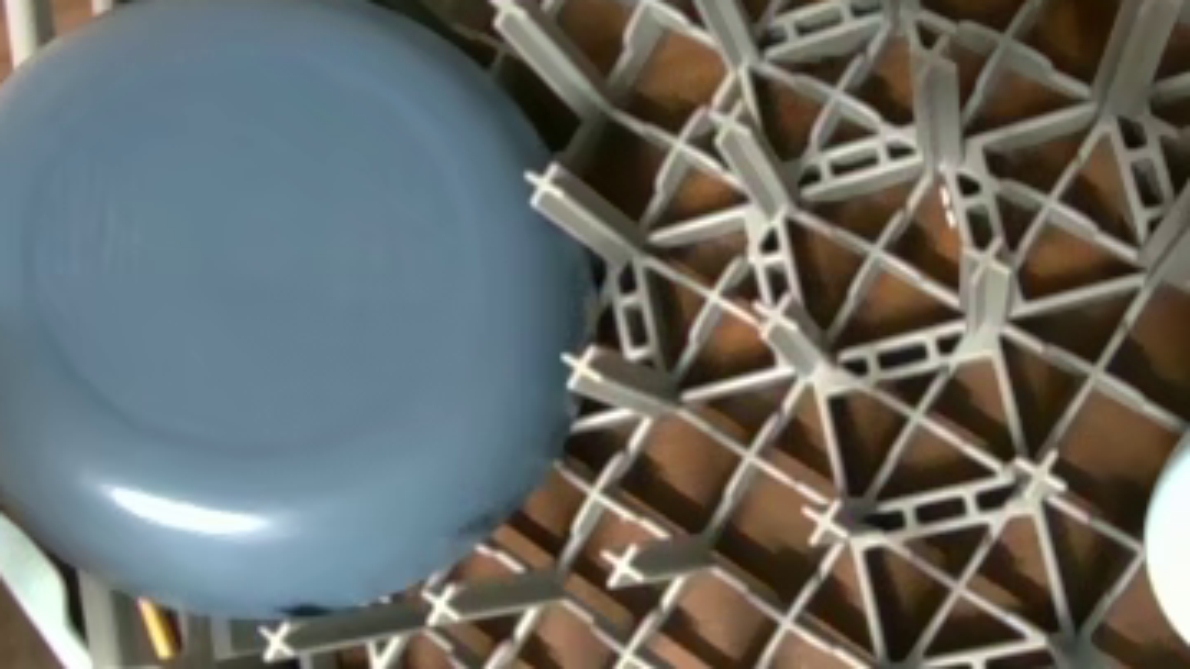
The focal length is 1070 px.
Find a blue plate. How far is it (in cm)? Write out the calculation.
Position in the image: (255, 285)
Edges: (146, 2), (359, 602)
Size in pixels = sqrt((359 - 146)^2 + (602 - 2)^2) = 637 px
Actual size: about 18.5 cm
Depth = focal length * actual size / size in pixels = 1070 * 18.5 / 637 = 31.1 cm
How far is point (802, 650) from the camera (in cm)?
34.7
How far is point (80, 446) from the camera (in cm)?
28.1
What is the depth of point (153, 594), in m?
0.302
